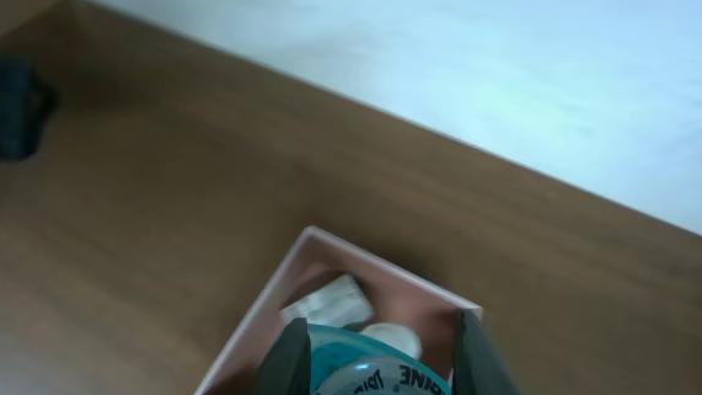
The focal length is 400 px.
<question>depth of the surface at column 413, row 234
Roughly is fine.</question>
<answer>Around 21 in.</answer>
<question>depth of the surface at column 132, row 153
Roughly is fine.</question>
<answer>Around 24 in.</answer>
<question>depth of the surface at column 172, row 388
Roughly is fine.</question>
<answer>Around 17 in.</answer>
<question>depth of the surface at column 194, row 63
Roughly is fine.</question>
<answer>Around 28 in.</answer>
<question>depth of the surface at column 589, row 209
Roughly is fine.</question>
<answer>Around 22 in.</answer>
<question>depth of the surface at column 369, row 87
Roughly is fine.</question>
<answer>Around 25 in.</answer>
